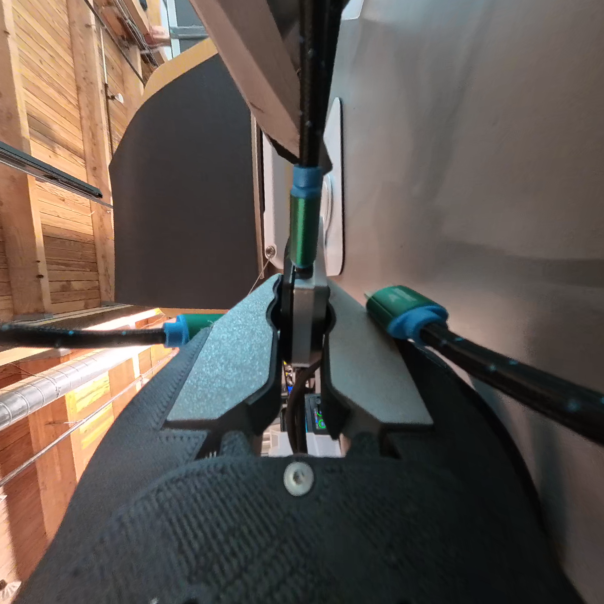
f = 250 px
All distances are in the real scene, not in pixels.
The distance of the spot at 211,243 from the spot at 256,50 is about 25.8 cm.
The distance of the spot at 131,366 from the spot at 2,411 is about 233.6 cm.
The distance of the spot at 276,407 from the spot at 278,13 is about 11.4 cm.
The camera is separated from the spot at 131,366 by 387.8 cm.
From where the picture was taken, the spot at 278,13 is about 7.2 cm away.
With the spot at 276,407 set to zero depth, the spot at 18,232 sits at 238.7 cm.
The camera sees the spot at 256,50 at a depth of 7.1 cm.
